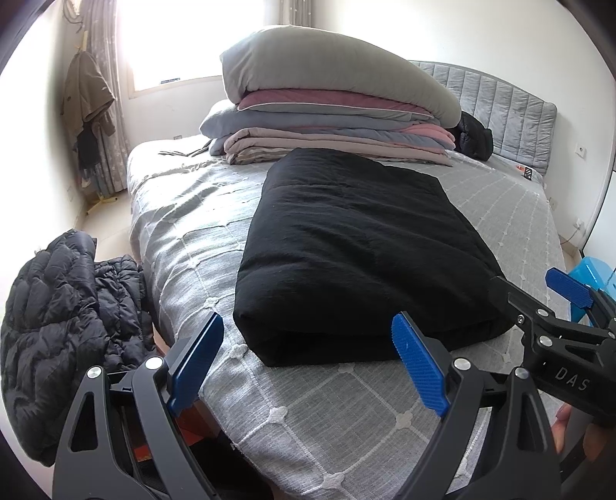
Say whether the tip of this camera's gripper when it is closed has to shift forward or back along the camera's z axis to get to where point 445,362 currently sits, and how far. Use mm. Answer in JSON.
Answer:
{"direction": "back", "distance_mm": 60}

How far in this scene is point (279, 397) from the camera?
6.97 inches

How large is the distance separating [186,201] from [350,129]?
0.604 m

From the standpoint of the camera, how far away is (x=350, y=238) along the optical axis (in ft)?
0.666

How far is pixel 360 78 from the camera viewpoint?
63.0 centimetres

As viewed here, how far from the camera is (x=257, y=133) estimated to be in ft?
2.300

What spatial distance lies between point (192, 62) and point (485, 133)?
9.631 feet

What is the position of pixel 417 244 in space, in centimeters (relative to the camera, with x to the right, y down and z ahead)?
(10.5, -0.7, 21.0)

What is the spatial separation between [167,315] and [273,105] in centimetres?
69.4

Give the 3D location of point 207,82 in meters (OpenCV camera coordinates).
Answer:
(-1.165, -1.990, 2.088)

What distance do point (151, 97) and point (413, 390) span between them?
3.115 meters

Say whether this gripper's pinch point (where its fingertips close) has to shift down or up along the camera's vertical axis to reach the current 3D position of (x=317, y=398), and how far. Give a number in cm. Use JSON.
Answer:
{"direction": "down", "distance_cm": 9.1}

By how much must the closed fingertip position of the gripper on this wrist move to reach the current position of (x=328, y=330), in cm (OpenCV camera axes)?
(1.7, 2.5, 4.2)

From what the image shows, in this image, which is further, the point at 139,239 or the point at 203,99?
the point at 203,99

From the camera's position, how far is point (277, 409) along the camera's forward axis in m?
0.168

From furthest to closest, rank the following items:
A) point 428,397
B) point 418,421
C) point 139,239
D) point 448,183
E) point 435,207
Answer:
point 448,183 → point 139,239 → point 435,207 → point 418,421 → point 428,397

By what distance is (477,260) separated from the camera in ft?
0.672

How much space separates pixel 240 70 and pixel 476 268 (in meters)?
0.782

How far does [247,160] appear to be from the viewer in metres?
0.725

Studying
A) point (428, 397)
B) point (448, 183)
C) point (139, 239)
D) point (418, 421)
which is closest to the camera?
point (428, 397)

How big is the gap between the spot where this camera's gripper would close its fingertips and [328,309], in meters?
0.043

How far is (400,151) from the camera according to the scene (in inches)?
30.67

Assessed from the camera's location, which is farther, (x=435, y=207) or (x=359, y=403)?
(x=435, y=207)

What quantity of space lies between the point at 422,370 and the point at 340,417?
124 millimetres

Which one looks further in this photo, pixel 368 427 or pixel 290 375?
pixel 290 375

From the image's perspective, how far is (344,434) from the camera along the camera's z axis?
148 millimetres

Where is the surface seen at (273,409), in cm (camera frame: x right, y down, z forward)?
(-2.8, 13.4, 16.8)
